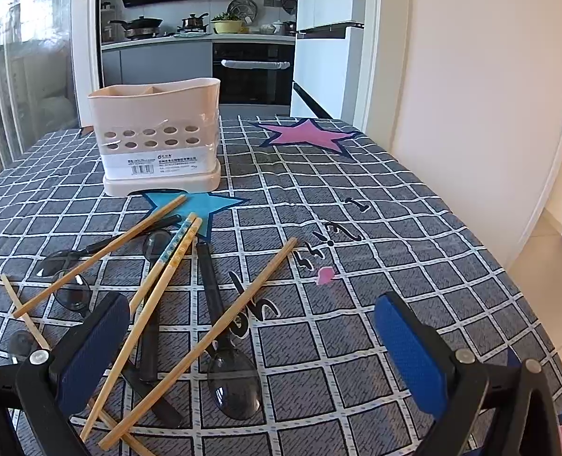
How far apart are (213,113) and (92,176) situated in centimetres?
21.6

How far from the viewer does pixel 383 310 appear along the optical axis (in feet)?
0.335

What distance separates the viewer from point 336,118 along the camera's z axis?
2.442 feet

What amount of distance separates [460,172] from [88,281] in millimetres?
533

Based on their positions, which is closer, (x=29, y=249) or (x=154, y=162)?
(x=29, y=249)

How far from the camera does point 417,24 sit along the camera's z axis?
0.427 meters

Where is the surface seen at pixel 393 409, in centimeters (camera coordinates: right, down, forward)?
(7.5, 11.6, 15.0)

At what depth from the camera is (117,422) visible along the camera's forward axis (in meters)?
0.123

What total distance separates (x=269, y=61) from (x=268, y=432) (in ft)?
6.681

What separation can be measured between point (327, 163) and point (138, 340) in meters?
0.365

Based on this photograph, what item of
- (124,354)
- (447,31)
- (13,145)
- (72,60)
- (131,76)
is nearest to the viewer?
(124,354)

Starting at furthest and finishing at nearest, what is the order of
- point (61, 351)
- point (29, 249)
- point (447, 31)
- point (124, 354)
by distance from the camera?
1. point (447, 31)
2. point (29, 249)
3. point (124, 354)
4. point (61, 351)

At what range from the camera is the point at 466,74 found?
0.352 metres

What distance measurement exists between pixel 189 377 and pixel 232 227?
0.164 meters

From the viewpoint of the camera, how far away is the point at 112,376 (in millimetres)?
142

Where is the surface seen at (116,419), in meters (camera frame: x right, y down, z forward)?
(-0.093, 0.117, 0.124)

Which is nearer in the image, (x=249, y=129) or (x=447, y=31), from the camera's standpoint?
(x=447, y=31)

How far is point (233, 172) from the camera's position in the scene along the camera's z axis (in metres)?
0.392

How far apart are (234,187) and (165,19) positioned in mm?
2338

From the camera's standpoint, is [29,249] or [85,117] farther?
[85,117]

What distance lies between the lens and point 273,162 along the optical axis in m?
0.429

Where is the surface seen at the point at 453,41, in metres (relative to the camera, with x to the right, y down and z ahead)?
(0.308, -0.309, 0.354)

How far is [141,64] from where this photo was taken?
1600mm
